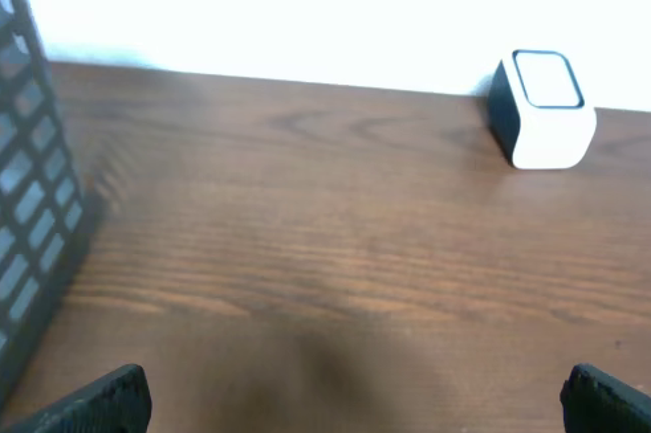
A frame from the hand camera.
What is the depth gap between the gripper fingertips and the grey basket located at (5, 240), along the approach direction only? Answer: 135 millimetres or so.
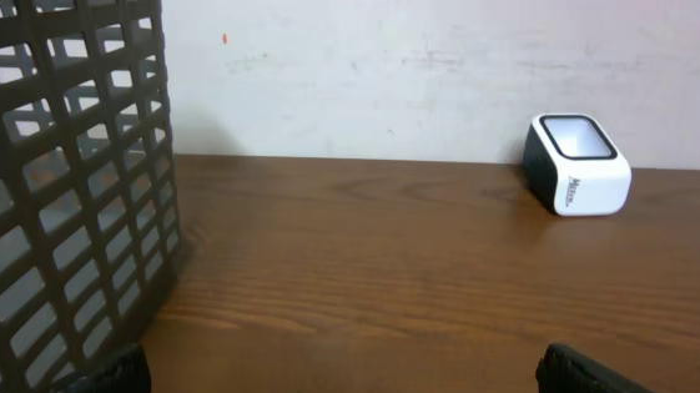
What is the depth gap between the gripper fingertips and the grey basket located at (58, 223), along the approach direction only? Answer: 118 millimetres or so.
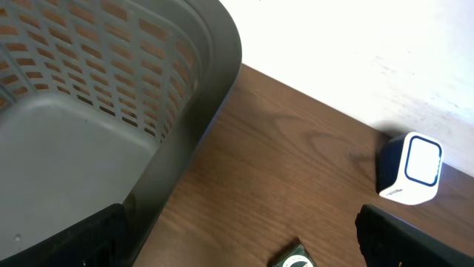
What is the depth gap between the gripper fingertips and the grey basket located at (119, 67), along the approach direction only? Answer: 190 millimetres or so.
